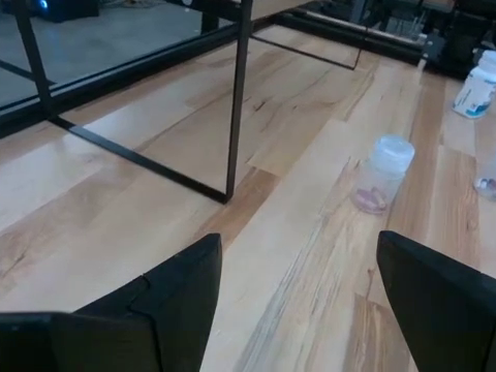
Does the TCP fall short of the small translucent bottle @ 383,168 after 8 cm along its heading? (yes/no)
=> yes
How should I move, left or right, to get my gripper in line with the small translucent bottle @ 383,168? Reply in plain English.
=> It's right for the small translucent bottle @ 383,168.
